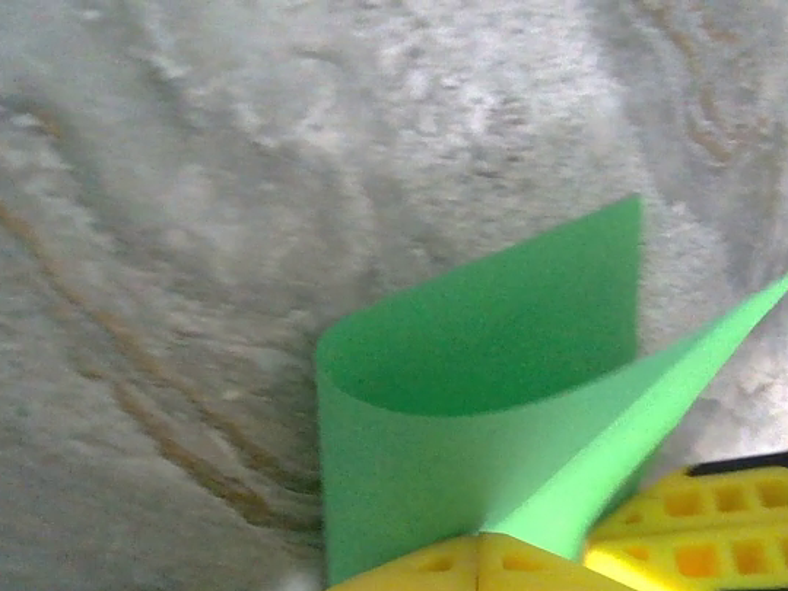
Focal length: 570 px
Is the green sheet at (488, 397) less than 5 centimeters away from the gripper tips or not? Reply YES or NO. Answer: YES
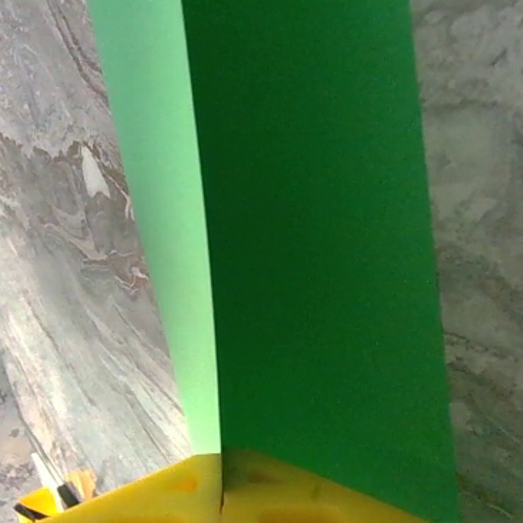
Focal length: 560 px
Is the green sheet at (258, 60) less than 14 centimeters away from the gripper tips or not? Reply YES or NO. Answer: YES
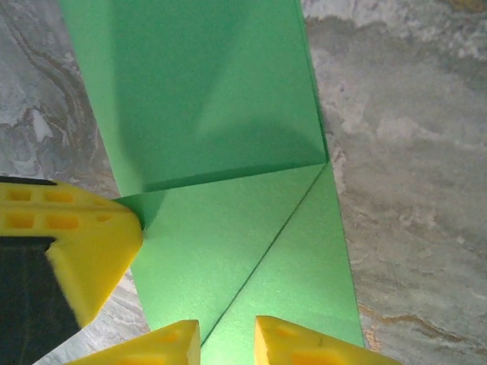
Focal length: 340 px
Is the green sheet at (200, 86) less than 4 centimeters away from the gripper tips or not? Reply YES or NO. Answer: NO
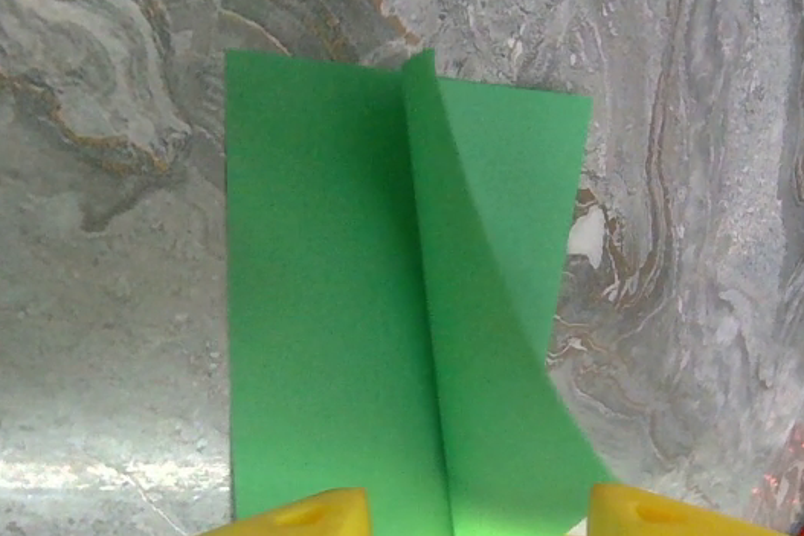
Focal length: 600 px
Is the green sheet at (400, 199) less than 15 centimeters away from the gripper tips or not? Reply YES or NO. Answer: YES
